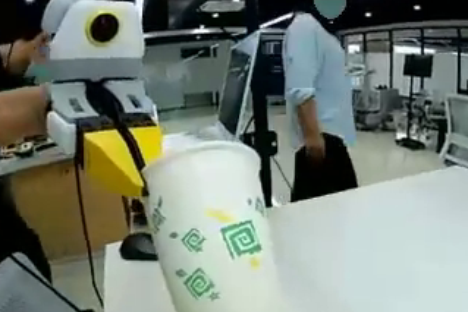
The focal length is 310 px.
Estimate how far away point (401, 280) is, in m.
0.445
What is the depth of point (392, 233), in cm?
58.5
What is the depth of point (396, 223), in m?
0.622
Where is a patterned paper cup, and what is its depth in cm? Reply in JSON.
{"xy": [210, 236], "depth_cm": 13.2}
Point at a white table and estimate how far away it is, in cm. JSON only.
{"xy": [442, 258], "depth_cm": 48.4}
